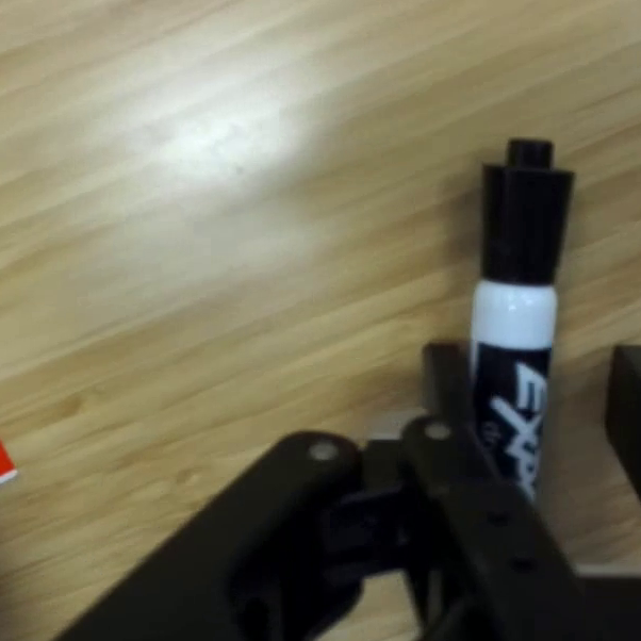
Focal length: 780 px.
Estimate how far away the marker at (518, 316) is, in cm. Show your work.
Actual size ≈ 1.6 cm
Opposite edges: (473, 311), (555, 321)
Apparent size = √((555 - 473)² + (321 - 311)²) = 83 px
Depth = focal length × actual size / apparent size = 780 × 1.6 / 83 = 15.0 cm
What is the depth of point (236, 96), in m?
0.158
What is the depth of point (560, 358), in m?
0.169
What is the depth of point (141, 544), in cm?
17.8
